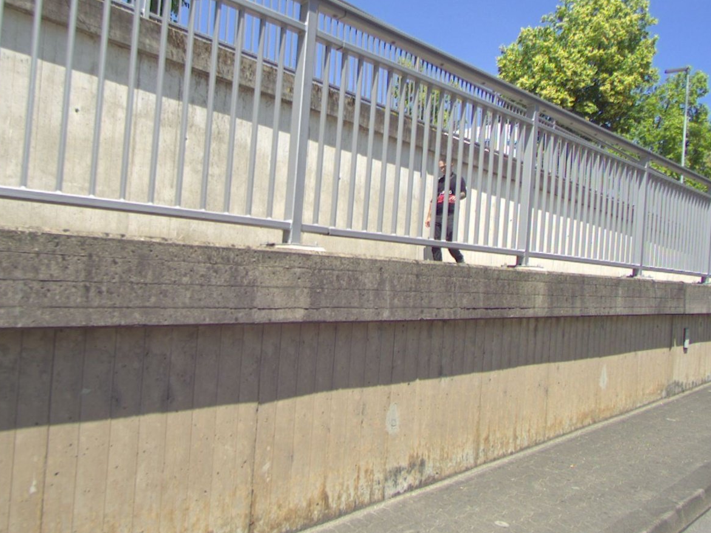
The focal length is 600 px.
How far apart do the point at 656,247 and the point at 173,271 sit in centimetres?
607

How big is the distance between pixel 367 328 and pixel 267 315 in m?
0.82

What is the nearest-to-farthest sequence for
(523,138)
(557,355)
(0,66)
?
(0,66) < (523,138) < (557,355)

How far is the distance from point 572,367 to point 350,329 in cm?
280

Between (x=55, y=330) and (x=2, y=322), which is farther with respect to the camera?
(x=55, y=330)

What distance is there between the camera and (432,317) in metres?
3.72

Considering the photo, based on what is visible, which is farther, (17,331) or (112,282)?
(112,282)

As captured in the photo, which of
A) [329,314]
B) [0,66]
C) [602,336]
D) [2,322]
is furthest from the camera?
[602,336]

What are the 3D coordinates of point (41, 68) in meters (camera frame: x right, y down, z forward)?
(-1.16, -0.71, 2.11)

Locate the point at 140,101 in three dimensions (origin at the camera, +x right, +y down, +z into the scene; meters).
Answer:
(-0.88, -0.65, 2.38)

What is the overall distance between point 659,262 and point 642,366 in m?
1.23

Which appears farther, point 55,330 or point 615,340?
point 615,340

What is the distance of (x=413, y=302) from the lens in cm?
351

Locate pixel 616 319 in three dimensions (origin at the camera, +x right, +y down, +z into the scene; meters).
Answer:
(2.41, 0.48, 6.04)

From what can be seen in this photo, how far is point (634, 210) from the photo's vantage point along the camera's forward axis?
6.47 m

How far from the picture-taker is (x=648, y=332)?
21.9ft

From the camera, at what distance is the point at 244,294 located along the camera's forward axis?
2.63 metres

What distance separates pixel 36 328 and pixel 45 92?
32.7 inches

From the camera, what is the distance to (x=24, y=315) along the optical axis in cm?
191

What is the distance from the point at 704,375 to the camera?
806 cm

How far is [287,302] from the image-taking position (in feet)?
9.24

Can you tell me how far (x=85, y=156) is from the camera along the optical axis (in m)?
5.73

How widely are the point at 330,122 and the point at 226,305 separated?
1165 millimetres
